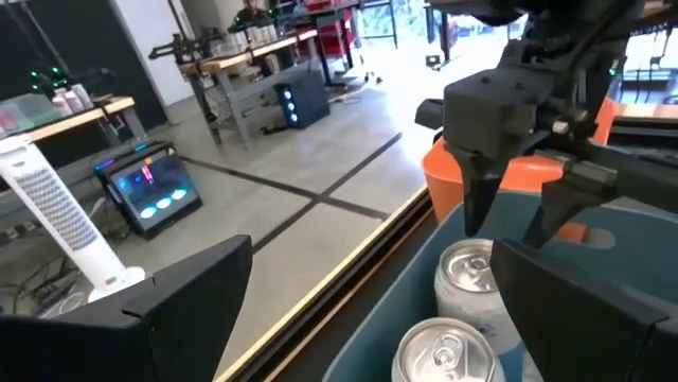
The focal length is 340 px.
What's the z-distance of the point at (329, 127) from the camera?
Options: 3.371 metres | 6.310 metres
3.371 metres
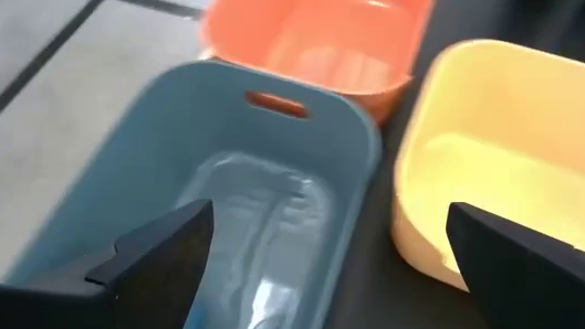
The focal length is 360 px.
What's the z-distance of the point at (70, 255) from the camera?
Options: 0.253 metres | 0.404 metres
0.253 metres
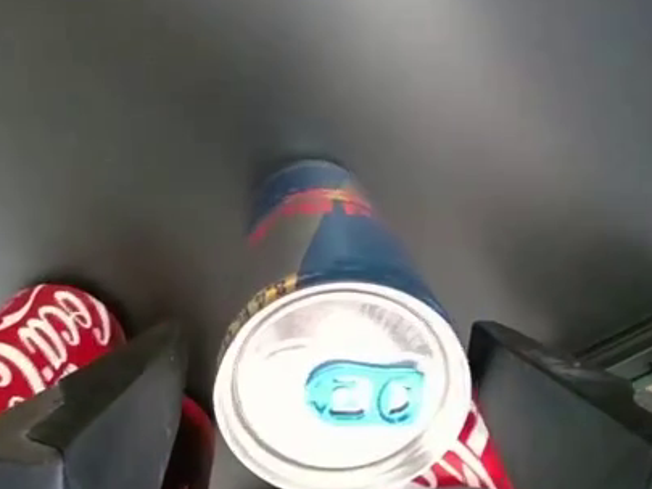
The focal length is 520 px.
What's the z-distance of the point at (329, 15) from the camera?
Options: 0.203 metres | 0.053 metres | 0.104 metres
0.203 metres
